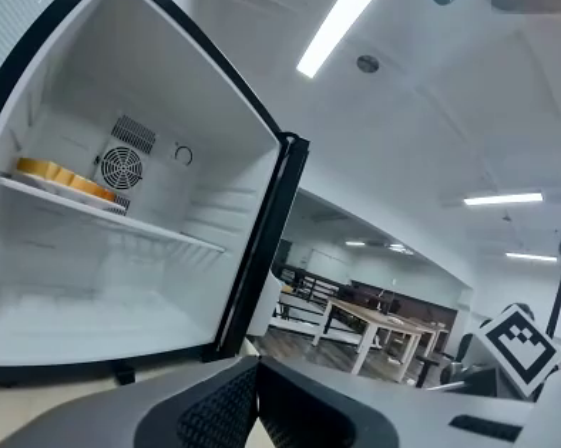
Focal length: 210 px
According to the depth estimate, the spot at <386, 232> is three hundred sixty-four centimetres from the camera.
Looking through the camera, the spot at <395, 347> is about three hundred sixty-seven centimetres away.
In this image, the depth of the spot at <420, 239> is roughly three hundred eighty-five centimetres.
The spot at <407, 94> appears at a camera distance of two hundred fifty-eight centimetres.
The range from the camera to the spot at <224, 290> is thirty-seven centimetres.
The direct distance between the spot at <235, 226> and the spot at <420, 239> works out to four hundred forty-four centimetres.
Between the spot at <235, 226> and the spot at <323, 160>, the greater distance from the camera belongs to the spot at <323, 160>.
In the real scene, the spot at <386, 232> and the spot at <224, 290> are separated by three hundred eighty centimetres, point to point.
